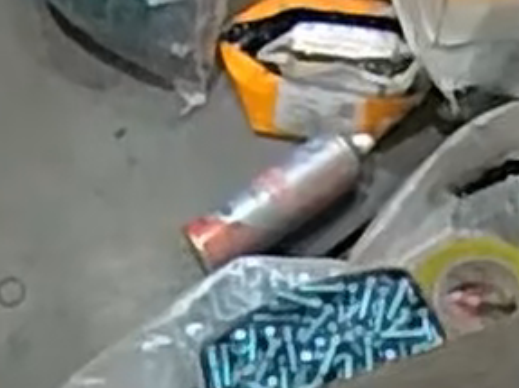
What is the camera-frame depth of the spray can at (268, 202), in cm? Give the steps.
Edges: (196, 258), (372, 136)
Physical span across the view ~ 21.2 cm
Span in the image = sqrt((372 - 196)**2 + (258 - 136)**2) = 214 px
Focal length ~ 1350 px
Distance from the camera = focal length * physical span / span in the image = 1350 * 21.2 / 214 = 133.7 cm
